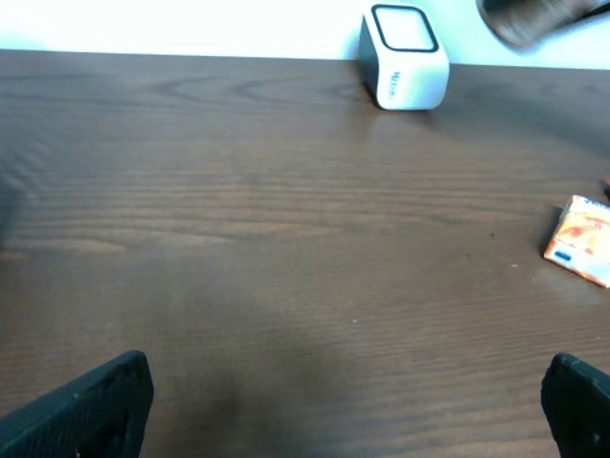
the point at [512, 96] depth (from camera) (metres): 0.556
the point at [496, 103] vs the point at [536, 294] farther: point at [496, 103]
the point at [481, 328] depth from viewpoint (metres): 0.272
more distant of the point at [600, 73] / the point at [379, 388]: point at [600, 73]
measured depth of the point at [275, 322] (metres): 0.267
